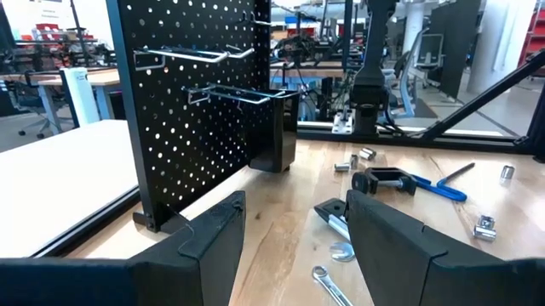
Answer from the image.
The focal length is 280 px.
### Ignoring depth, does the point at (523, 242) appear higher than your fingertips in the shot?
No.

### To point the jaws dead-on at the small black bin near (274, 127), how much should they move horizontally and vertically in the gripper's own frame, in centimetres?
1.1 centimetres to the left; 5.7 centimetres down.

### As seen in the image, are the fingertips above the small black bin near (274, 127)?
No.

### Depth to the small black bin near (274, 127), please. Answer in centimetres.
About 45.3 centimetres.

